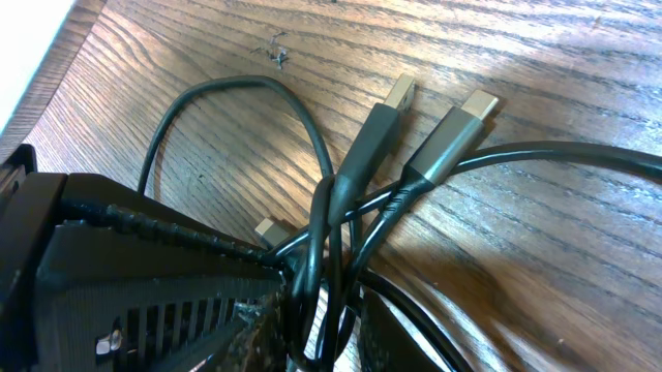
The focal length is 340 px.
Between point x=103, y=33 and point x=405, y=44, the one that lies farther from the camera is point x=103, y=33.
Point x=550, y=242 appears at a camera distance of 9.0 cm.
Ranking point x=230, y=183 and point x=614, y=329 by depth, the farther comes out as point x=230, y=183.
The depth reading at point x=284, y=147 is 13.6 cm.
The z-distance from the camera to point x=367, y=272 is 11.5 cm.
